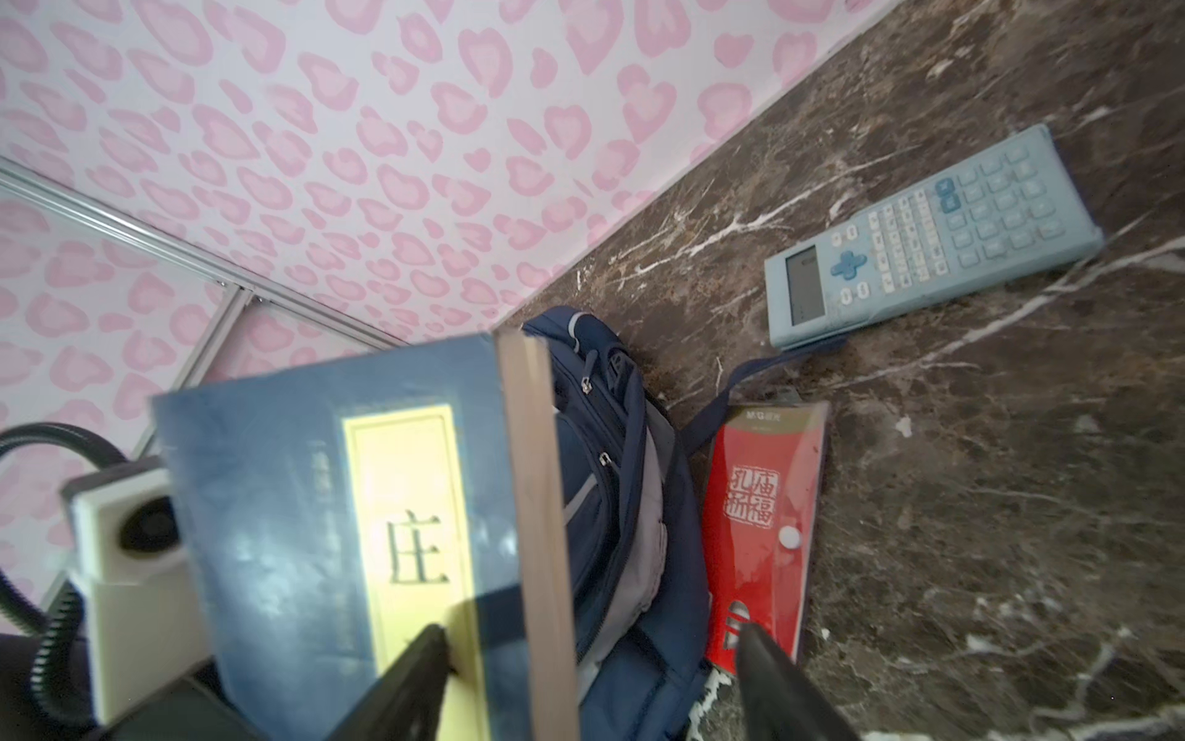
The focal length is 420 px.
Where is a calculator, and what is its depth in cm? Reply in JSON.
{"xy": [989, 222], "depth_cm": 23.3}
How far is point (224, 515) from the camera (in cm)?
11.5
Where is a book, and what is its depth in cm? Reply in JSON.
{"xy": [767, 451], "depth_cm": 29.2}
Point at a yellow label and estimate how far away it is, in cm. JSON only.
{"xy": [401, 446], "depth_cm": 9.8}
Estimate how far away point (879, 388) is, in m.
0.260
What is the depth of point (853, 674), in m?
0.220
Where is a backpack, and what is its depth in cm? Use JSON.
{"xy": [631, 505], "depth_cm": 28.6}
